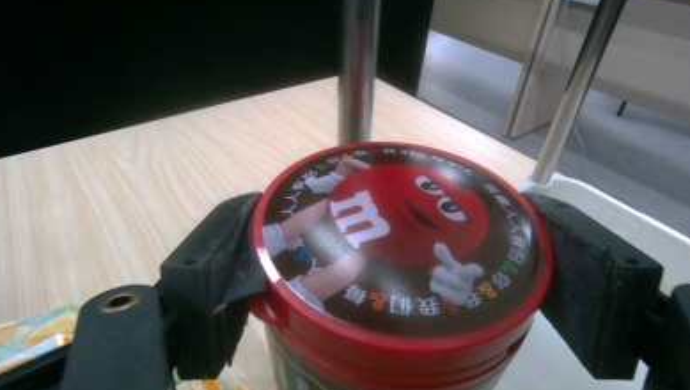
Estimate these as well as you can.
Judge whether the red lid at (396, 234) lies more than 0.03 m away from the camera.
yes
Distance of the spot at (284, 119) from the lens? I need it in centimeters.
46.8 cm
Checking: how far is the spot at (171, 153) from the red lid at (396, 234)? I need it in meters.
0.385 m
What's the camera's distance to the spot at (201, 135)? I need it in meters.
0.437 m
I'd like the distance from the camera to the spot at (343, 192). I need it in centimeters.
8.5 cm
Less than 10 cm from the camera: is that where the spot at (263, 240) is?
yes
